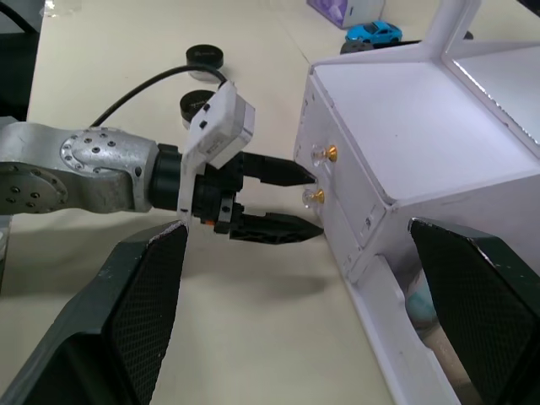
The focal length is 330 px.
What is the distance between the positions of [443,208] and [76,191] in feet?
0.82

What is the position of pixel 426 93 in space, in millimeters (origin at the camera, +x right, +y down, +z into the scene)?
(130, -90, 280)

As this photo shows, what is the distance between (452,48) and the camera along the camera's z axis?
310 mm

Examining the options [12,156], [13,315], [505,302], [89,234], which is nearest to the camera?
[505,302]

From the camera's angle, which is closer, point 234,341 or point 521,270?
point 521,270

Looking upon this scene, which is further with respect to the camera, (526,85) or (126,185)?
(526,85)

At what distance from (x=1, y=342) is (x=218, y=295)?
0.17 m

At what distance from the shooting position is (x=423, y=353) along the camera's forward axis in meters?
0.20

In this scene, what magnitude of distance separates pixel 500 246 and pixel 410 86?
0.808 ft

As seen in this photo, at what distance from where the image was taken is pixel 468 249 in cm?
7.5

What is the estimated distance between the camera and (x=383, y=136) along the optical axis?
241 mm

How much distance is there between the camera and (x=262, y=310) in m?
0.28

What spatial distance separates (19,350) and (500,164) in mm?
376

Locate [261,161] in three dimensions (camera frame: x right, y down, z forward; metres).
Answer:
(-0.009, -0.032, 0.284)

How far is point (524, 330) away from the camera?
2.35 inches

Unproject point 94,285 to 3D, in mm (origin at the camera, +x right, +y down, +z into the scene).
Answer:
(-34, 17, 64)

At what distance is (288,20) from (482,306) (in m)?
0.64

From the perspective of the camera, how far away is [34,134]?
0.755 feet

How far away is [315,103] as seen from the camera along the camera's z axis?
0.942ft

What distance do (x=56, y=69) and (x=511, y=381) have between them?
0.57 metres

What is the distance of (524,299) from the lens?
60 millimetres

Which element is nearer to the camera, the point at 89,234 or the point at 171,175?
the point at 171,175

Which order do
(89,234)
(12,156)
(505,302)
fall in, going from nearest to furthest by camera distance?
(505,302), (12,156), (89,234)
